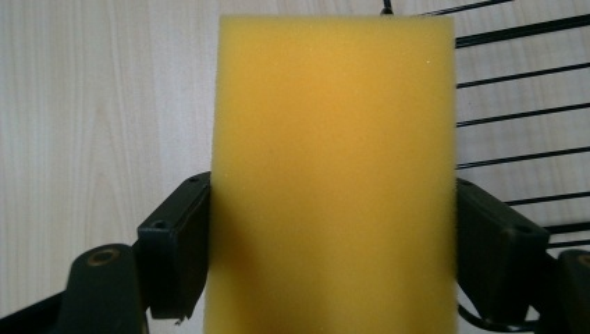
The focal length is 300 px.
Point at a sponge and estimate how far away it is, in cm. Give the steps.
Pixel: (333, 173)
Edges: (212, 175), (454, 175)
Size in pixels = 454 - 212 = 242 px
Physical size: about 6.0 cm
Distance = focal length * physical size / size in pixels = 300 * 6.0 / 242 = 7.4 cm
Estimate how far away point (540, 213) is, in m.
0.15
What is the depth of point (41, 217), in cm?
18.4
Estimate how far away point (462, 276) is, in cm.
7.2
